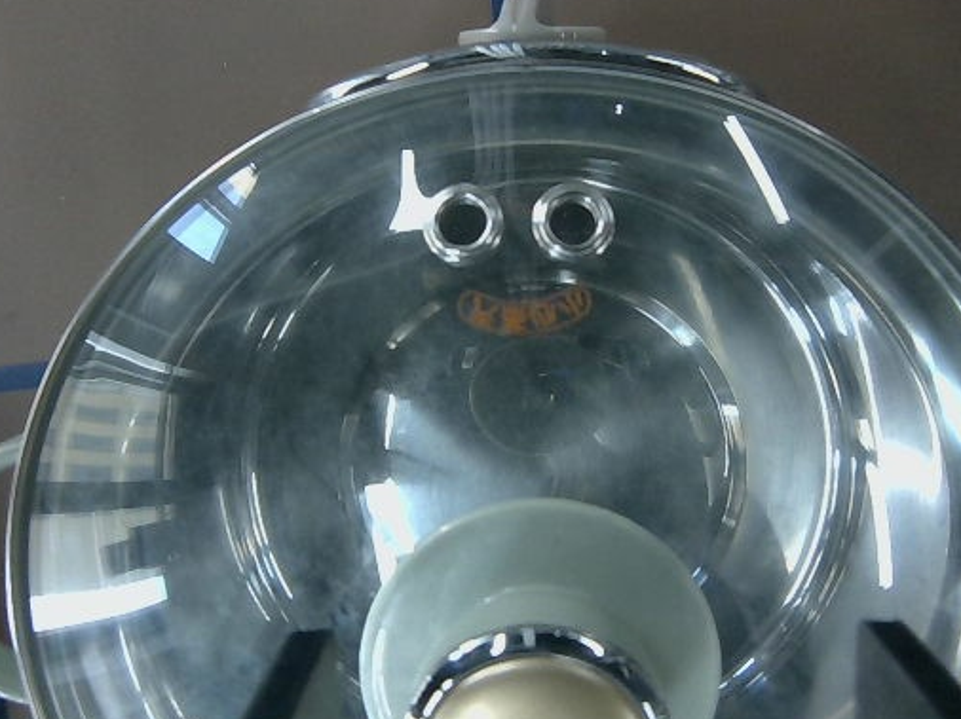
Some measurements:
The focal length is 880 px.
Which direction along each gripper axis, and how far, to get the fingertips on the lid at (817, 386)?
right by 64 mm, up by 35 mm, forward by 72 mm
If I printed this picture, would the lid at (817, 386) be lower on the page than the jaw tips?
no
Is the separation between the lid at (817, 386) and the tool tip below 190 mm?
yes
